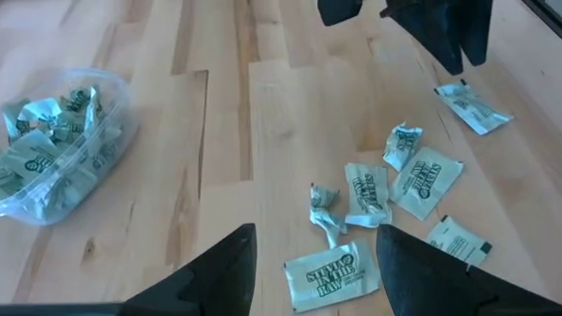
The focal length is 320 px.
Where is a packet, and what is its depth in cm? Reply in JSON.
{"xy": [426, 179], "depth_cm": 24.3}
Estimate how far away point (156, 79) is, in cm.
34.8
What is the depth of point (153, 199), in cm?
26.1
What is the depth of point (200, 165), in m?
0.275
